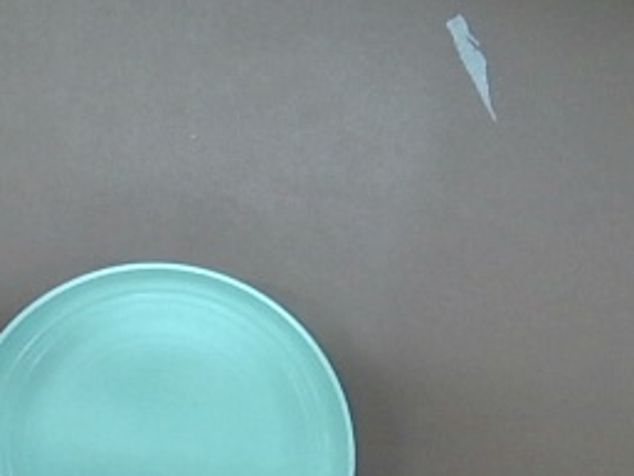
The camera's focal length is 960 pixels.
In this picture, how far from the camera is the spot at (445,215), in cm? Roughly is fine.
about 50 centimetres
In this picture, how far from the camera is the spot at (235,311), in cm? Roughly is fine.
about 48 centimetres
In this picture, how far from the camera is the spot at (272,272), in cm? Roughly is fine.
about 49 centimetres
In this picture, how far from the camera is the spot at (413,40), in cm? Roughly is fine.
about 50 centimetres
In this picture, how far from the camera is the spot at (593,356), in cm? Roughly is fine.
about 51 centimetres
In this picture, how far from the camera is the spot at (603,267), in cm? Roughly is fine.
about 51 centimetres
